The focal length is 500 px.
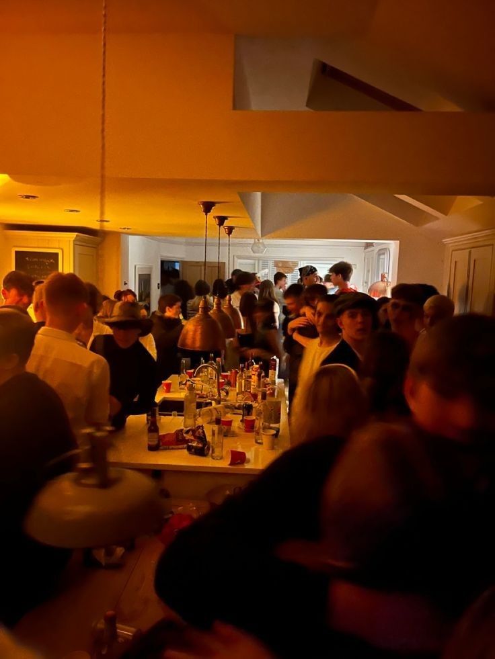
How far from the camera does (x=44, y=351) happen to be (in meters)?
2.33

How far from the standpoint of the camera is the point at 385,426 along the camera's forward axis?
775 millimetres

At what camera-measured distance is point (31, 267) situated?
21.2ft

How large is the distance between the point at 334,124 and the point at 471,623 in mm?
2307

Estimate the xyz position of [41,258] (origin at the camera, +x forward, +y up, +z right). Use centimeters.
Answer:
(642, 92, -265)

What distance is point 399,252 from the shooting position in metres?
6.02

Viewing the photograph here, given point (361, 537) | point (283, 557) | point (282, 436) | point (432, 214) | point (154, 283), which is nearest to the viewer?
point (361, 537)

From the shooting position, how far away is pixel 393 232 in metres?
5.99

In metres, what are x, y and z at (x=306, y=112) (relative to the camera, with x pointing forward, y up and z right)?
(2.48, 1.08, 0.29)

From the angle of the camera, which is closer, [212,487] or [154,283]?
[212,487]

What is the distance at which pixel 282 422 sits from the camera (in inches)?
151

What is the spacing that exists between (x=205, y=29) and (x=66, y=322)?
1.58 m

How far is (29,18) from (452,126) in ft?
7.01

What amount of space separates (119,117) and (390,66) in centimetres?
151

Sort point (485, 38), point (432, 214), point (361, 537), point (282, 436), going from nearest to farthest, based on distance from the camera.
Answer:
point (361, 537)
point (485, 38)
point (282, 436)
point (432, 214)

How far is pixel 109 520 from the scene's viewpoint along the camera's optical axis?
26.4 inches

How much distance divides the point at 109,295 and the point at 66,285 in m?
5.50

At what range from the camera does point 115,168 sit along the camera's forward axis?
99.6 inches

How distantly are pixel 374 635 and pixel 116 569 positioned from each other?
5.68ft

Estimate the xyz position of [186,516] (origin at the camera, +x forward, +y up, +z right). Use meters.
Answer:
(2.16, -0.81, -0.26)

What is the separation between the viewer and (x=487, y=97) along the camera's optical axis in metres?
2.60

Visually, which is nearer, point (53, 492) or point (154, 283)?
point (53, 492)

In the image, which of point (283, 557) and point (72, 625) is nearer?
point (283, 557)
